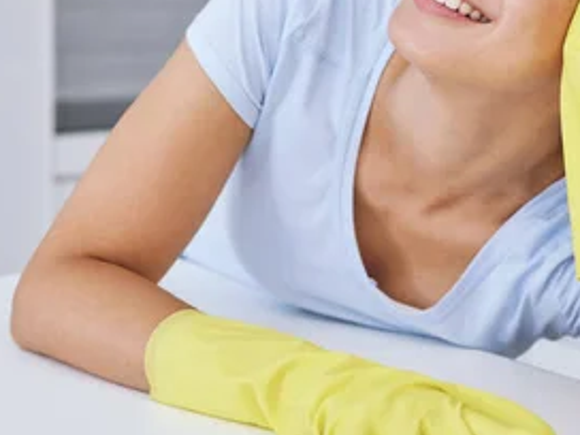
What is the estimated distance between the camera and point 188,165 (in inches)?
56.8

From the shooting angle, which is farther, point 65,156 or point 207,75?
point 65,156

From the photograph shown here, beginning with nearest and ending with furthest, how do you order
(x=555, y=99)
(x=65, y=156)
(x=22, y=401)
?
(x=22, y=401), (x=555, y=99), (x=65, y=156)

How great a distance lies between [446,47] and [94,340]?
0.39 m

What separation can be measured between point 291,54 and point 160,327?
0.38 metres

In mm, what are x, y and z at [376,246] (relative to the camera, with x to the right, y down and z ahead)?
(87, 29, 1514)

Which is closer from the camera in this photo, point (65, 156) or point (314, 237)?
point (314, 237)

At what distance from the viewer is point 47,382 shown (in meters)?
1.23

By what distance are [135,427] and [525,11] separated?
0.49 m

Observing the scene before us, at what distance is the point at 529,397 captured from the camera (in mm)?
1241

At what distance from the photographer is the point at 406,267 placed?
1506 mm

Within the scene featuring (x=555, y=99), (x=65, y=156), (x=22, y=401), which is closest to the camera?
(x=22, y=401)

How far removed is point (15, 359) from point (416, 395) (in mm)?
384

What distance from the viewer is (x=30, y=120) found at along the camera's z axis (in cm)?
311

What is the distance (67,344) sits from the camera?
1.26m

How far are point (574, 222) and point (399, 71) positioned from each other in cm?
37

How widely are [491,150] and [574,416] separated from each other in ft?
1.07

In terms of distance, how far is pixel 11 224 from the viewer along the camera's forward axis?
3.12m

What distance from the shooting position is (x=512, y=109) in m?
1.41

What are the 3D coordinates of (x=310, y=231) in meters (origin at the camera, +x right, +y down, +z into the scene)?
(0.02, 0.01, 1.49)

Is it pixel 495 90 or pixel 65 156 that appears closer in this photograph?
pixel 495 90

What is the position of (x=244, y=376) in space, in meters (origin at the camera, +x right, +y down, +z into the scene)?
(-0.03, 0.12, 1.15)

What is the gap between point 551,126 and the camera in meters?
1.44
